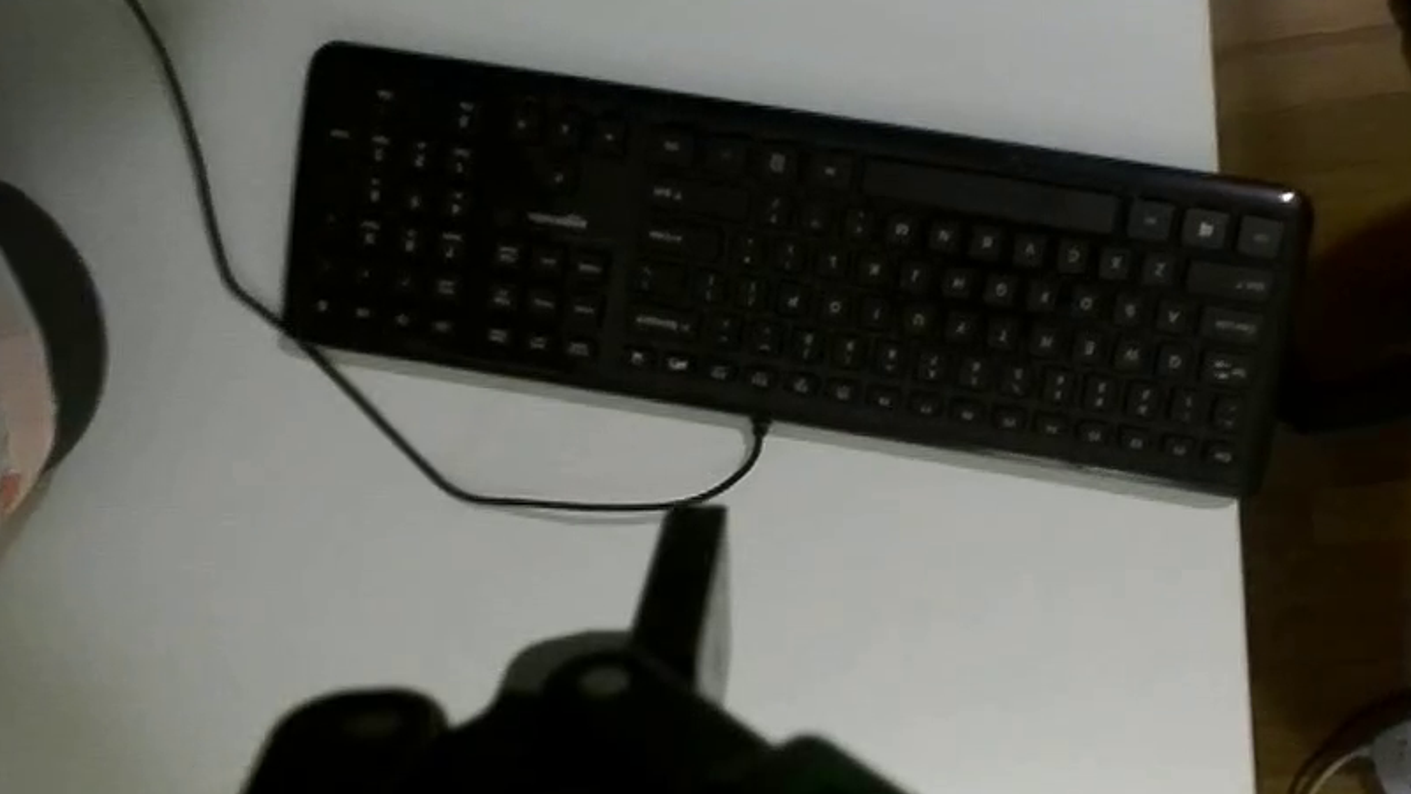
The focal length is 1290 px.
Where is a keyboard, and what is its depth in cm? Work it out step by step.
Location: (873, 279)
Opposite edges: (296, 183), (1284, 345)
Apparent size = sqrt((1284 - 296)**2 + (345 - 183)**2) = 1001 px
Actual size ~ 45.1 cm
Depth = focal length * actual size / apparent size = 1290 * 45.1 / 1001 = 58.1 cm
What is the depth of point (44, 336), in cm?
57.3
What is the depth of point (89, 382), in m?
0.622
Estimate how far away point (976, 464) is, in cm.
60.7
